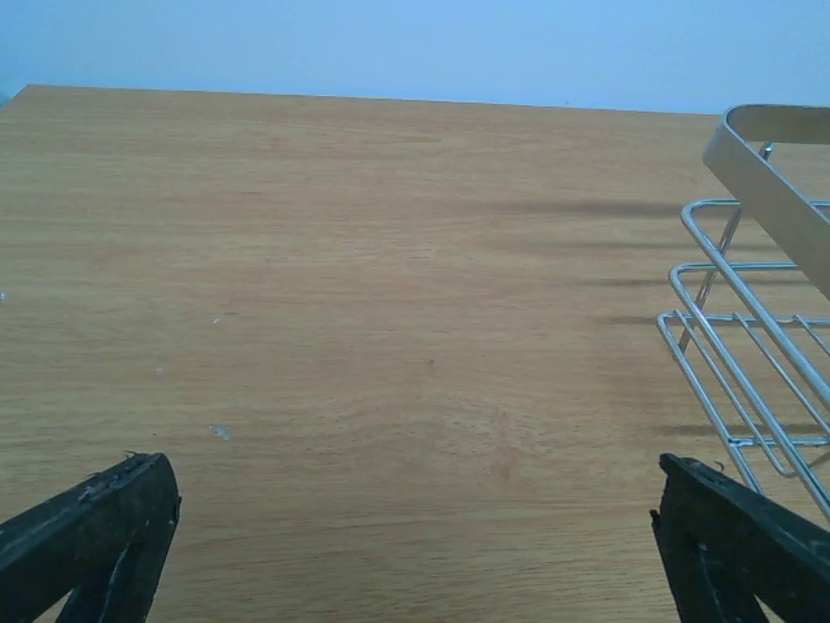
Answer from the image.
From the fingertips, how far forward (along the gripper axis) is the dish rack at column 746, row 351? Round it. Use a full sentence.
The approach-axis offset between the TCP and the dish rack at column 746, row 351 is 6 in.

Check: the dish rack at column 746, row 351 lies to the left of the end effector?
No

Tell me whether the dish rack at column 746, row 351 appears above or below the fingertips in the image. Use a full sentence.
In the image, the dish rack at column 746, row 351 is above the fingertips.

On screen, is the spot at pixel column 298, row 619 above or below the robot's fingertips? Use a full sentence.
In the frame, the spot at pixel column 298, row 619 is below the robot's fingertips.

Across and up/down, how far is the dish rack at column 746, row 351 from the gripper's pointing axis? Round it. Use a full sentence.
The sideways and vertical offset from the gripper's axis to the dish rack at column 746, row 351 is 6 in right and 2 in down.

